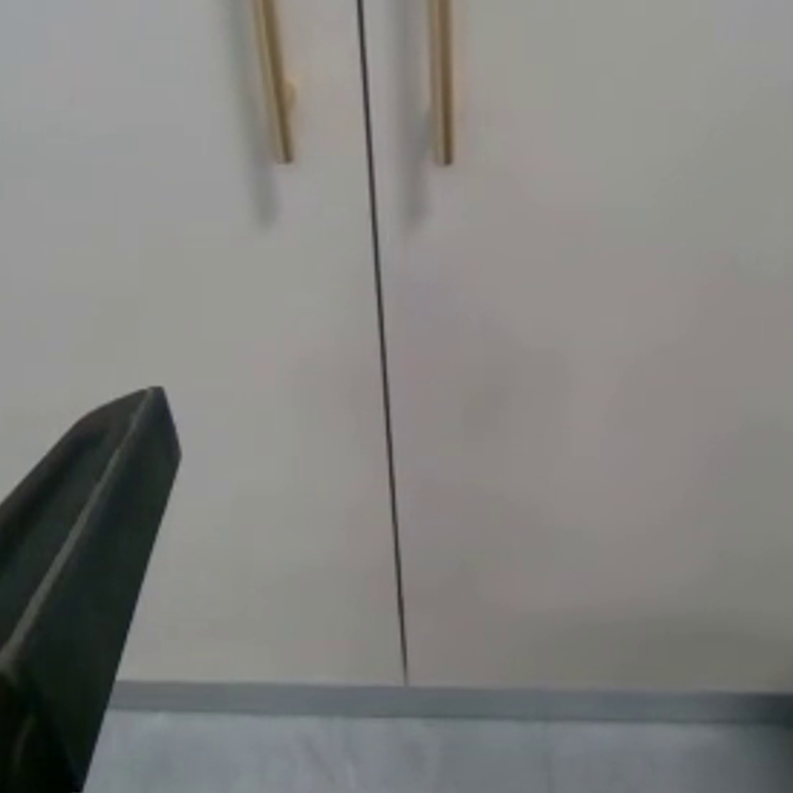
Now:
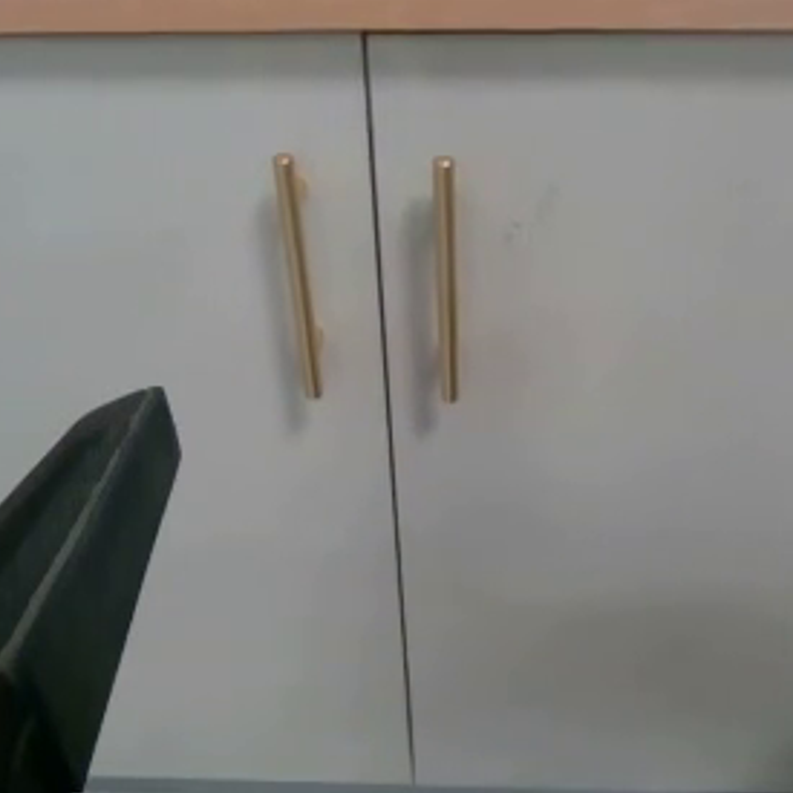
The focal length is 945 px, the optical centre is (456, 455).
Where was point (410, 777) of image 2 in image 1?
[402, 677]
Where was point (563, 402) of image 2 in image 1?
[575, 181]
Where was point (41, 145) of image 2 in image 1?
out of view
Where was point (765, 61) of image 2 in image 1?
out of view
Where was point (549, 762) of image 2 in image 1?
[556, 658]
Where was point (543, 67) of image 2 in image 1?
out of view
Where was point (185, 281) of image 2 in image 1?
[132, 15]
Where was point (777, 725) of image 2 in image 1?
out of view
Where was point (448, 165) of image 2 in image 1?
out of view
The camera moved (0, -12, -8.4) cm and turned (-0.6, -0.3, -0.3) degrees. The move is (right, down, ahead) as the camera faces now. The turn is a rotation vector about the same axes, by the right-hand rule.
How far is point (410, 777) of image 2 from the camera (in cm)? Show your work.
Same point in image 1: (402, 677)
Lens distortion: small
With the camera's turn undone = (402, 677) rotated by (0.6, 0.3, 0.3) degrees = (406, 666)
Shift in y = 666 - 777 = -111 px
Pixels from centre = 666 - 455 = 211 px
Depth = (focal length × move down - pixels from centre × move ahead) / shift = (945 × (-12) - 211 × (-8.4)) / (-111) = (-11340 - (-1772.4)) / (-111) = -9567.6 / (-111) = 86.2 cm
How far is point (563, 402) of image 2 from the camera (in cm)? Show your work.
Same point in image 1: (575, 181)
Lens distortion: small
With the camera's turn undone = (575, 181) rotated by (0.6, 0.3, 0.3) degrees = (582, 171)
Shift in y = 171 - 402 = -231 px
Pixels from centre = 171 - 455 = -284 px
Depth = (focal length × move down - pixels from centre × move ahead) / shift = (945 × (-12) - (-284) × (-8.4)) / (-231) = (-11340 - 2385.6) / (-231) = -13725.6 / (-231) = 59.4 cm
